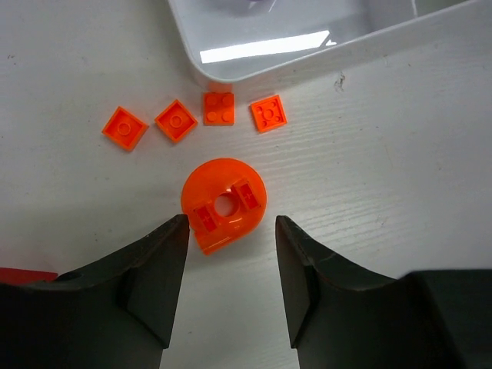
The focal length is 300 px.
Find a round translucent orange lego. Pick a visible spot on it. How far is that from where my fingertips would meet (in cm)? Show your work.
Where the fingertips would meet: pixel (235, 221), depth ~ 14.9 cm
Round translucent orange lego: pixel (227, 181), depth ~ 16.1 cm
Ahead = object depth - fingertip depth = 16.1 - 14.9 = 1.2 cm
Right of the fingertips ~ -0.5 cm
Down from the fingertips ~ -2.0 cm
Distance = sqrt(ahead**2 + right**2 + down**2) = sqrt(1.2**2 + (-0.5)**2 + (-2.0)**2) = 2.4 cm
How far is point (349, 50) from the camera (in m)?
0.163
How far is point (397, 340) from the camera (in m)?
0.042
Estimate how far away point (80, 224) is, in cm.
15.9
